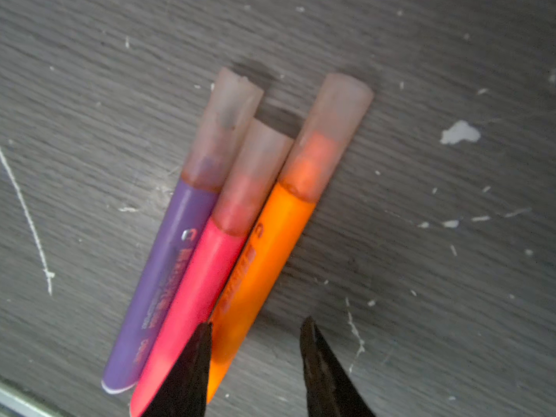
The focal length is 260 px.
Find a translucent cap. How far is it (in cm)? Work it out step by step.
Pixel: (345, 96)
Endpoints: (303, 126), (345, 147)
Size in the image = √((345 - 303)² + (147 - 126)²) = 47 px
Actual size ≈ 1.5 cm
Distance from the camera = focal length × actual size / size in the image = 260 × 1.5 / 47 = 8.3 cm
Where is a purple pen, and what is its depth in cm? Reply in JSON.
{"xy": [237, 96], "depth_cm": 7.8}
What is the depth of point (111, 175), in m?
0.105
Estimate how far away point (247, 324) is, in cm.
9.6
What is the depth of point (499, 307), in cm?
9.2
